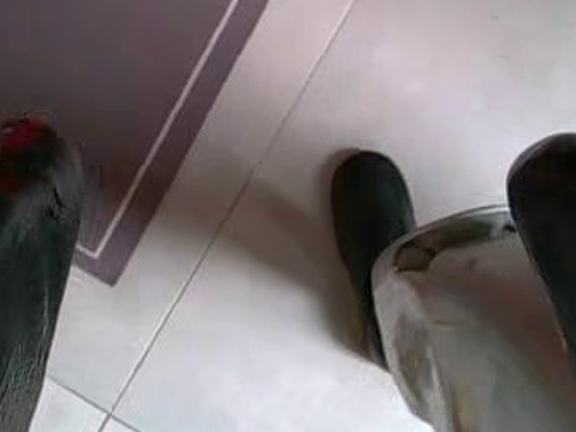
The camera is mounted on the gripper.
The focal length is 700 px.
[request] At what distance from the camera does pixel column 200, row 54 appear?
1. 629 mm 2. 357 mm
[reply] 1
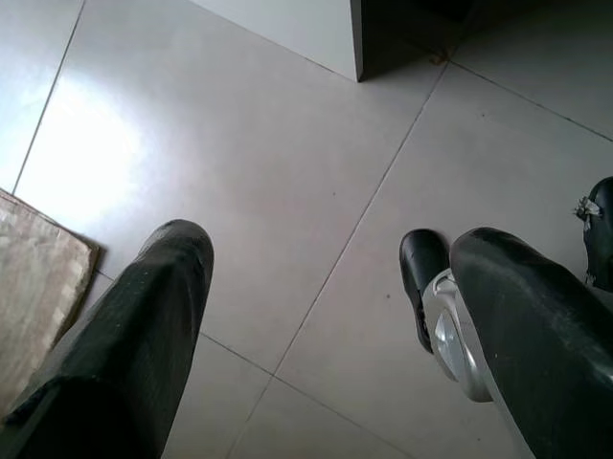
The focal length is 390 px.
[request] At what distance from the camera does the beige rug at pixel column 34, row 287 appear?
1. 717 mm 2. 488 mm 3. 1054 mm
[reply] 1
